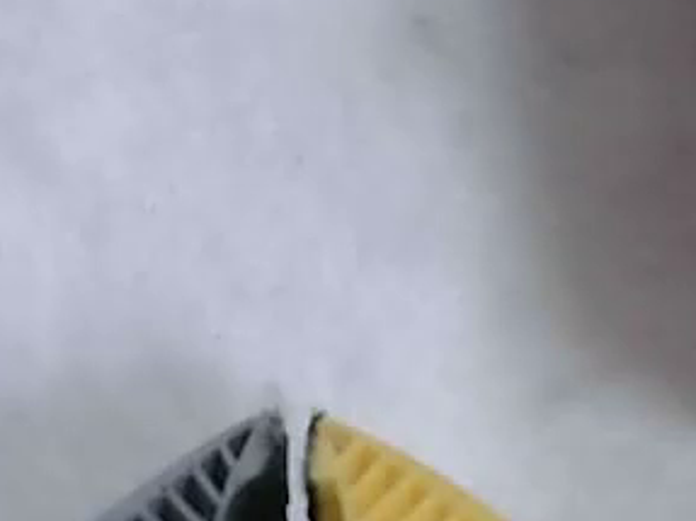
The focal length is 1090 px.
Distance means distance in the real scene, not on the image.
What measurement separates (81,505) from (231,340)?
0.031 m

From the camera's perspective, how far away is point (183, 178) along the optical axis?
164mm

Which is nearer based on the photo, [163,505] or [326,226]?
[163,505]

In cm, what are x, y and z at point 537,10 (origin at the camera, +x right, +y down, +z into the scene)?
(2.9, -3.8, 16.7)

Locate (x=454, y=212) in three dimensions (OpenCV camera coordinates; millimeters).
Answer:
(16, -7, 163)

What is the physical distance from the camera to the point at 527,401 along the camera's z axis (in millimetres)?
159

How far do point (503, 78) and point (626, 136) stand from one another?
2.1 centimetres

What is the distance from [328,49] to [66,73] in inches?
1.56

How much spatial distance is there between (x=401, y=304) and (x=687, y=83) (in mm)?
55

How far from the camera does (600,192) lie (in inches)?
6.44

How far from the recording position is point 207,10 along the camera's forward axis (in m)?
0.167

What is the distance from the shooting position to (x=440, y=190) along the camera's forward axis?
0.164 m

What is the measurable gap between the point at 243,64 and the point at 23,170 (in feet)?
0.120

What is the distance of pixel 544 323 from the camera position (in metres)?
0.161

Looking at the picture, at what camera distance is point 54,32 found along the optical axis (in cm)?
16.6

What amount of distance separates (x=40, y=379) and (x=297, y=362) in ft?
0.122

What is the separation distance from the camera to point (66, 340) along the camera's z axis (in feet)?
0.526

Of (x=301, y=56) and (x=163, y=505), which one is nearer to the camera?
(x=163, y=505)

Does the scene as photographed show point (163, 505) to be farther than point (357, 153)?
No

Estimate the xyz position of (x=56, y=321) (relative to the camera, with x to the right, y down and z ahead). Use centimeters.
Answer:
(-4.3, 0.9, 16.1)

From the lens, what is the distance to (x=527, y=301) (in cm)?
16.1
